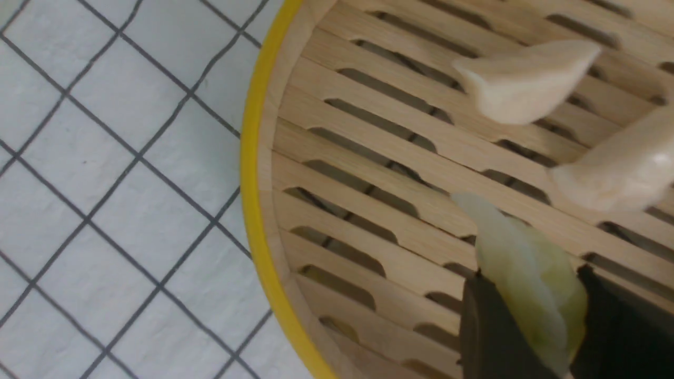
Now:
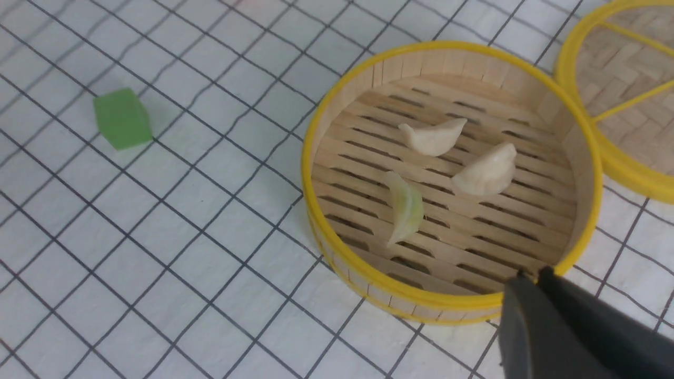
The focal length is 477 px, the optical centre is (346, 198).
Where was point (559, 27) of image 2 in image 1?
out of view
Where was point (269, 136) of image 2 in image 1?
[201, 37]
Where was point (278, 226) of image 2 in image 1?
[218, 220]
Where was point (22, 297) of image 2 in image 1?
out of view
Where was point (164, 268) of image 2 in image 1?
[29, 283]
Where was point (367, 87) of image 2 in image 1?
out of view
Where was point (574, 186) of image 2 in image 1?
out of view
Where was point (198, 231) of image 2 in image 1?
[80, 219]
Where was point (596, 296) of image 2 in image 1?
out of view
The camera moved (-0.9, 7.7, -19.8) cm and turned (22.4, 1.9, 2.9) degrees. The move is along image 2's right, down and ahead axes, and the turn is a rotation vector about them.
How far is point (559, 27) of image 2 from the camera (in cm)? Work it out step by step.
In image 1: out of view, so can't triangulate
Estimated depth ≈ 48.9 cm
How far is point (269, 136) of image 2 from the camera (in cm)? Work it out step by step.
In image 1: (201, 37)
Lens distortion: small
Without the rotation = (201, 37) rotated by (-22.4, -1.9, -2.9) degrees = (188, 236)
Shift in y = 236 - 136 = 100 px
Pixels from centre = 236 - 198 = 38 px
Depth = (focal length × move down - pixels from centre × move ahead) / shift = (477 × 7.7 - 38 × (-19.8)) / 100 = (3672.9 - (-752.4)) / 100 = 4425.3 / 100 = 44.3 cm
